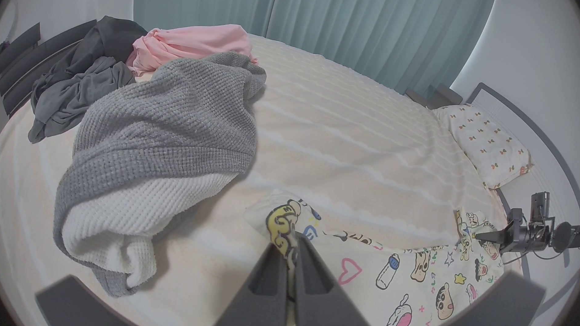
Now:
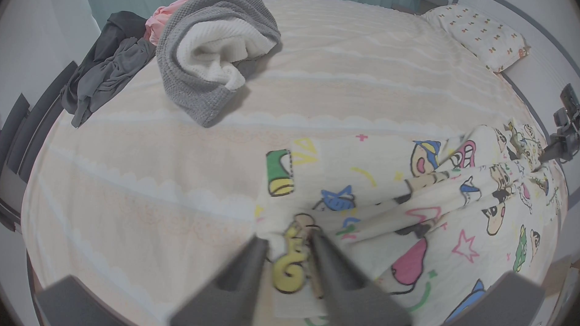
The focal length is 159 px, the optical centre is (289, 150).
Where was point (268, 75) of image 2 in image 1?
[202, 240]
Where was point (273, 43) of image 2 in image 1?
[232, 176]
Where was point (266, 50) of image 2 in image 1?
[214, 193]
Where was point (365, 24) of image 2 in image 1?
[375, 130]
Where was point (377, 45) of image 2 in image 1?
[378, 186]
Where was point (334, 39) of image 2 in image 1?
[327, 167]
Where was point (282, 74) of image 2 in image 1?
[220, 248]
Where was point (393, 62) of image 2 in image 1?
[386, 233]
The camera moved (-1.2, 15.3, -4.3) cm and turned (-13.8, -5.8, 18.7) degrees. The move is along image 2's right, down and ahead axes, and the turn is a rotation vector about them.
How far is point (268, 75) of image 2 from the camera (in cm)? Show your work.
In image 1: (202, 240)
Lens distortion: too large to triangulate
Estimated depth ≈ 17.7 cm
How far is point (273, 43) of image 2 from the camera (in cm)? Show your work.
In image 1: (232, 176)
Lens distortion: too large to triangulate
Estimated depth ≈ 19.7 cm
